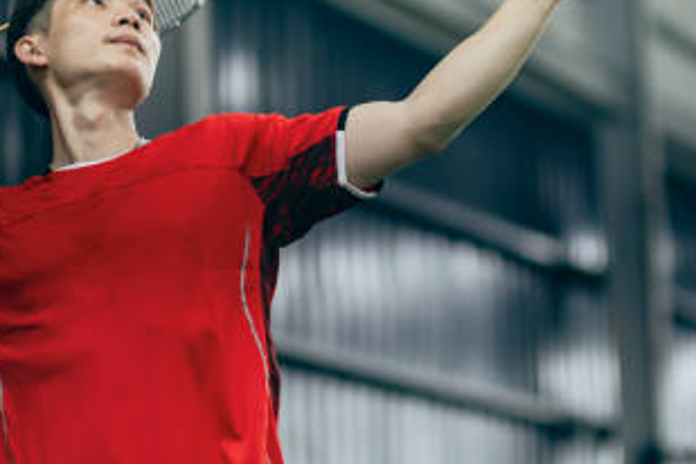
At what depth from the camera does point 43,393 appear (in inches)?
107

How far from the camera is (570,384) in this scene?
39.6 feet

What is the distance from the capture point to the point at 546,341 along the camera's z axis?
1192cm

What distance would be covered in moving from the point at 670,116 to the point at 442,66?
10.5 metres

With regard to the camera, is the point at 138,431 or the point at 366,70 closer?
the point at 138,431

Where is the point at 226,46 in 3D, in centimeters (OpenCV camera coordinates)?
(-58, -89, 932)

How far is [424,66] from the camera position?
11.1 metres

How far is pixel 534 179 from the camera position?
12.0 m

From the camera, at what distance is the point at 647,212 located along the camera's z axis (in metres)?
12.4

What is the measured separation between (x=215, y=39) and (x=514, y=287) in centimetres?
321

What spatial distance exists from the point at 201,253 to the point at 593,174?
10.00 m

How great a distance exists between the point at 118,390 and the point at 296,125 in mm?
464

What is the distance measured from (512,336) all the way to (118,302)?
29.4ft

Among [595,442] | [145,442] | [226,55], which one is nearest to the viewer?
[145,442]

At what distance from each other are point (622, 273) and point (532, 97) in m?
1.39

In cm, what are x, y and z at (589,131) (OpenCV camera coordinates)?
(155, -65, 1254)

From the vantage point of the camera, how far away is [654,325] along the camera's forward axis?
1230 cm

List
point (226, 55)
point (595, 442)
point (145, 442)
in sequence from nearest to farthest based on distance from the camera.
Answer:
point (145, 442) → point (226, 55) → point (595, 442)

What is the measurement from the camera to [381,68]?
10.7m

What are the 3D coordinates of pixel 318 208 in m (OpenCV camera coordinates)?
(-0.04, -0.03, 2.82)

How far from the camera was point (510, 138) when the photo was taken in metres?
11.8

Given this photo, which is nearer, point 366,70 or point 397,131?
point 397,131

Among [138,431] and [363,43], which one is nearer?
[138,431]
